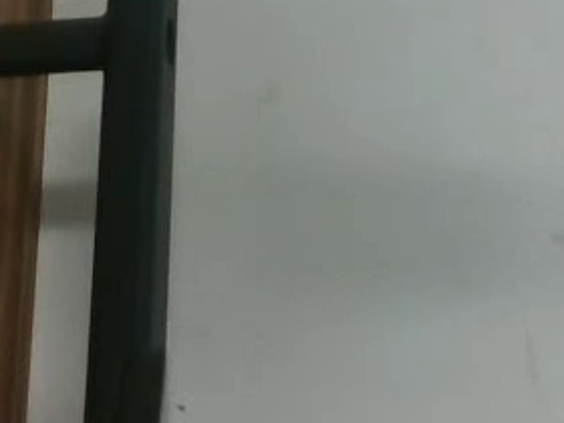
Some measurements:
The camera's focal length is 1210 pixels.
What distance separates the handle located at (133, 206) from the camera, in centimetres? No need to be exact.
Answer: Estimated at 27 cm.
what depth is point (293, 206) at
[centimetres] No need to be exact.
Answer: Somewhere near 35 cm.
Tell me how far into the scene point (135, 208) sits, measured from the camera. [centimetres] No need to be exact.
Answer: The camera is 27 cm from point (135, 208).
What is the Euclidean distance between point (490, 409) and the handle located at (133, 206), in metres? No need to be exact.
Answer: Roughly 0.11 m in a straight line.
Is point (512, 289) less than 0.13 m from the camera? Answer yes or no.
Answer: No
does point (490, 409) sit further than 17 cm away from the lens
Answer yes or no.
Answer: Yes
